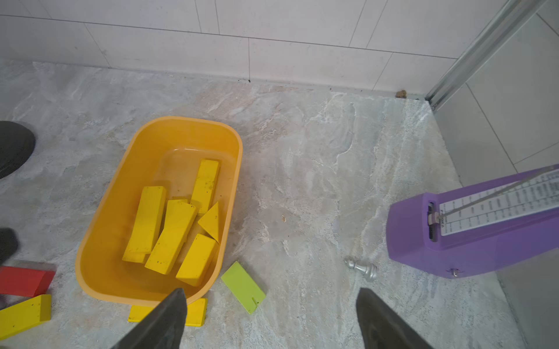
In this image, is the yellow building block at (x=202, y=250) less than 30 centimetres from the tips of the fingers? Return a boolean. True
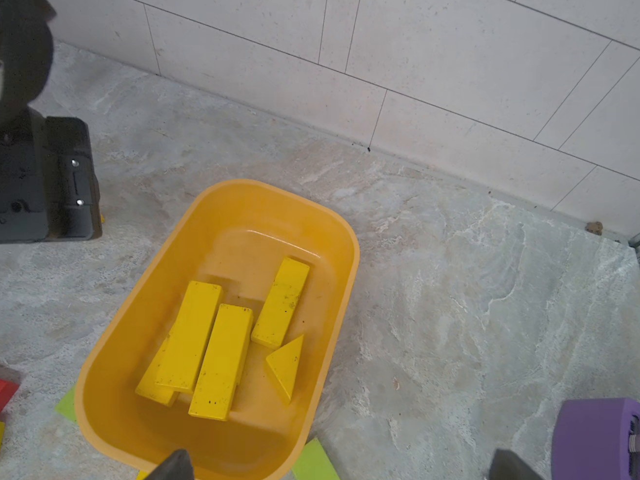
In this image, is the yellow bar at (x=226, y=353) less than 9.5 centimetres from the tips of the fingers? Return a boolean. False
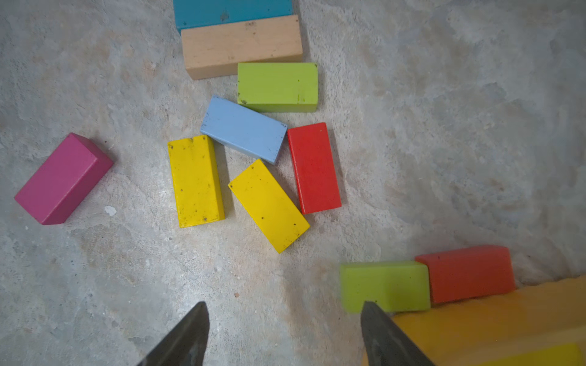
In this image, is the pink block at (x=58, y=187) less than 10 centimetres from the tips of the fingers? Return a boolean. False
